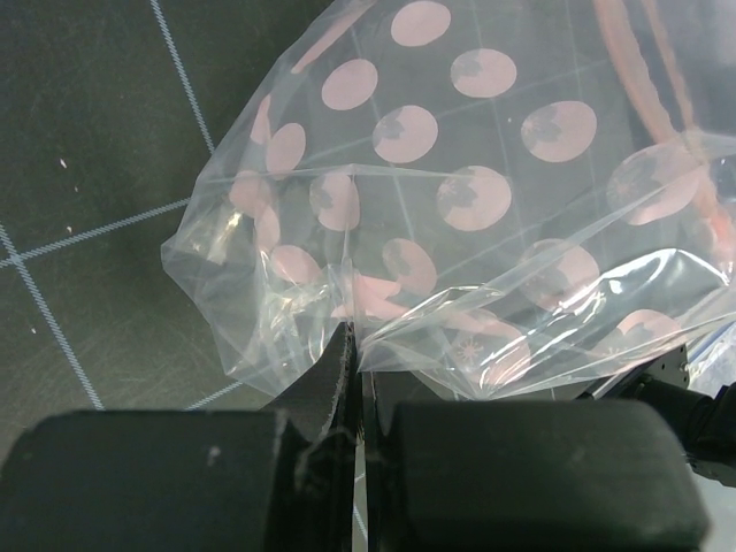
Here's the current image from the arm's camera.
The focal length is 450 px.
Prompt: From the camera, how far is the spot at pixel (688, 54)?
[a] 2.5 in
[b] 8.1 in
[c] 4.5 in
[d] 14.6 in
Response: b

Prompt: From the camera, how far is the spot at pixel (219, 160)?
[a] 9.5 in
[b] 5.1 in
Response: a

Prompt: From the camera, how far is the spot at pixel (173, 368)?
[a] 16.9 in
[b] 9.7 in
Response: b

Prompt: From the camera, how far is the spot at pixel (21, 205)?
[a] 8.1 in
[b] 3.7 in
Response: a

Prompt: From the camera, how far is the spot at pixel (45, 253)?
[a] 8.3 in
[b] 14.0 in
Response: a

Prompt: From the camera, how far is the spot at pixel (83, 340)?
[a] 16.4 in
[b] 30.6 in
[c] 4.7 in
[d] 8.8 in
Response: d

